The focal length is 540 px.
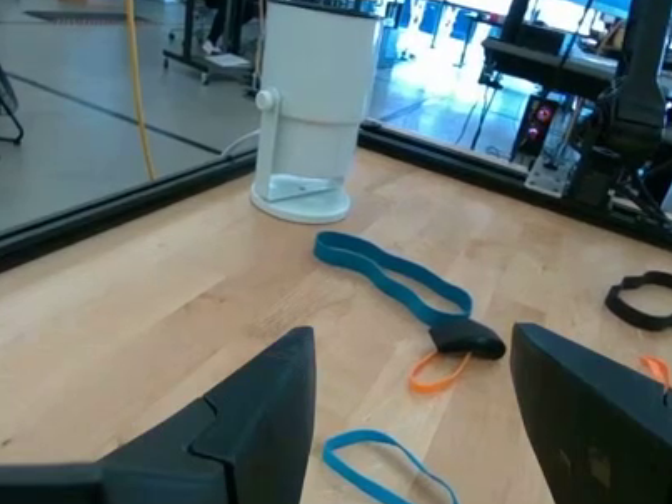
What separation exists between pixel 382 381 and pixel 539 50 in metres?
1.176

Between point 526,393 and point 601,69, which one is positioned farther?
point 601,69

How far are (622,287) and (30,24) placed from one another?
5526 mm

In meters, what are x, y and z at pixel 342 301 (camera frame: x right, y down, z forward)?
(0.006, 0.038, 0.423)

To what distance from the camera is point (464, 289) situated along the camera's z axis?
18.70 inches

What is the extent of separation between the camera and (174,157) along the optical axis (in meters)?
2.701

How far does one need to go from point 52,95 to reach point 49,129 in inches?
23.37

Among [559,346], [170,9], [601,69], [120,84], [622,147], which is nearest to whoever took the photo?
[559,346]

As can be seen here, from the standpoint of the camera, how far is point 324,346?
37.0 centimetres

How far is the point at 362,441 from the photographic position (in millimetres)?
301

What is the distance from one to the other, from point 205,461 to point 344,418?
0.268 meters

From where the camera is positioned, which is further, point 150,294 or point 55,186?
point 55,186

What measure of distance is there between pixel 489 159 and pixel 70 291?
0.613 metres

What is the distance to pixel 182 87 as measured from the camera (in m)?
3.843

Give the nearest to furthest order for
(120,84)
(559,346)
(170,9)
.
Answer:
(559,346) < (120,84) < (170,9)

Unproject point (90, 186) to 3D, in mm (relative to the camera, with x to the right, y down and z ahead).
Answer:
(-1048, -283, 2356)

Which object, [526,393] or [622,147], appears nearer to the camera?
[526,393]

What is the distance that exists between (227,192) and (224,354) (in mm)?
256

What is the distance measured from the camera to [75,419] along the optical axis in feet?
0.923

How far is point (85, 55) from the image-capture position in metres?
4.195

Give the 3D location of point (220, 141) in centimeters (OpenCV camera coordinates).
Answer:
(-63.5, -61.5, 302.4)

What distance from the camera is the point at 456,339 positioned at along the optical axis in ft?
1.241

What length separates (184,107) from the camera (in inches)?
135.74
